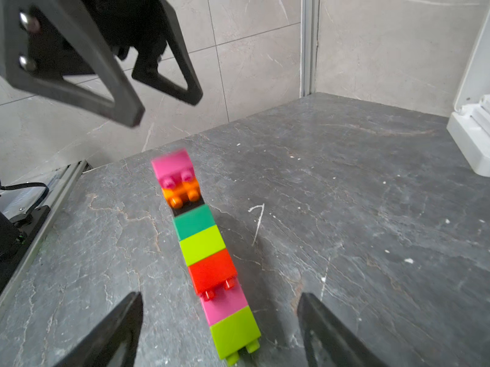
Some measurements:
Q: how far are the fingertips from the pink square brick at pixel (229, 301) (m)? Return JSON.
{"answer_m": 0.057}

